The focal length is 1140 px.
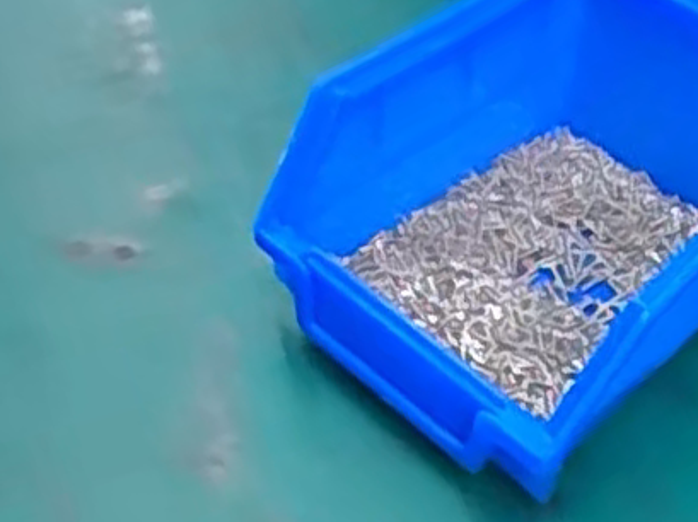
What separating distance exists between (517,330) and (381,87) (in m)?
0.08

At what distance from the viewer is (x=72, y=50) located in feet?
1.38

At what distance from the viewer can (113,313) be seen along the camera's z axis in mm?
338

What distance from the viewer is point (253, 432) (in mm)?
316

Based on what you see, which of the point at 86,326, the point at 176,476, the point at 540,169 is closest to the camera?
the point at 176,476

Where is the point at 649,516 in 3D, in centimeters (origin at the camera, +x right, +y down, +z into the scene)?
(7.7, 6.5, 28.8)

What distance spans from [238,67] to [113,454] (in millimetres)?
168

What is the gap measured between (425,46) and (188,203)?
0.332 ft

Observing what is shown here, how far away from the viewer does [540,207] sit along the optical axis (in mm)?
363

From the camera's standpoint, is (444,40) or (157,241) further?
(157,241)

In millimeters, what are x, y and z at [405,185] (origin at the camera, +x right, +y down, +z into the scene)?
(17, -23, 345)

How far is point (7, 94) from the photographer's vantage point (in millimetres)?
409

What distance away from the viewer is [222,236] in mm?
362

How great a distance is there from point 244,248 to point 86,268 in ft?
0.16

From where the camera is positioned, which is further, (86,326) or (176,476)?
(86,326)

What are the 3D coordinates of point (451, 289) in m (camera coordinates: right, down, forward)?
(0.029, 0.008, 0.327)

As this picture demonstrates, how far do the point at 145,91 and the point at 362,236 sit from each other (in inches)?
4.56

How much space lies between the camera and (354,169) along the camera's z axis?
1.066 feet

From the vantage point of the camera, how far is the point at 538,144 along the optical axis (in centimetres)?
38.2

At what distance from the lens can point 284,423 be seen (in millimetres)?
319

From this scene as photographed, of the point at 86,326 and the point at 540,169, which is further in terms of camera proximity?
the point at 540,169

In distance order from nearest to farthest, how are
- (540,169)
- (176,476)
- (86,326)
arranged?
(176,476)
(86,326)
(540,169)

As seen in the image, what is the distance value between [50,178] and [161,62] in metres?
0.07
